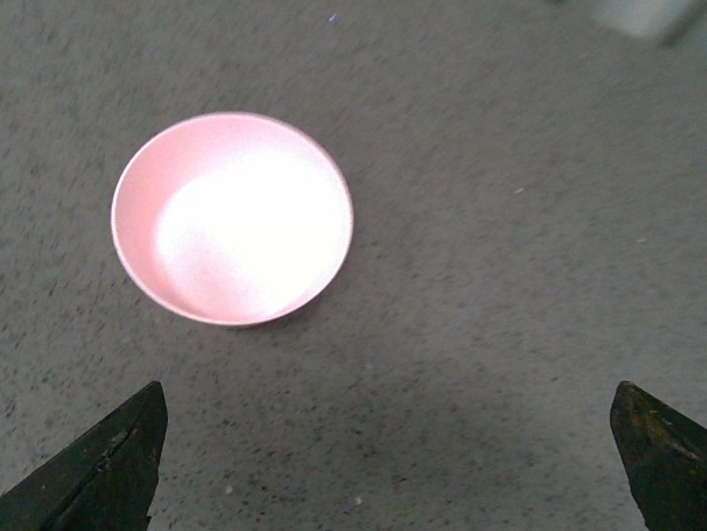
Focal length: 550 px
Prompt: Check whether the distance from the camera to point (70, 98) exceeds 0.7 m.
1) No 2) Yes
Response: 1

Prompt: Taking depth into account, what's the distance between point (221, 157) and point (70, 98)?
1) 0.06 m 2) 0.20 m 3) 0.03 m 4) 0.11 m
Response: 4

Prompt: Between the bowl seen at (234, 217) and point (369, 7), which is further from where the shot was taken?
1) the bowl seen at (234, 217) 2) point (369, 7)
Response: 2

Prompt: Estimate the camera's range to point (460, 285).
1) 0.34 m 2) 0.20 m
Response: 1

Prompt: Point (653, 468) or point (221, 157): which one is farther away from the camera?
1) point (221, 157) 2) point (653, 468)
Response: 1

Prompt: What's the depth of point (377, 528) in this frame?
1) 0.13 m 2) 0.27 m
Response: 2

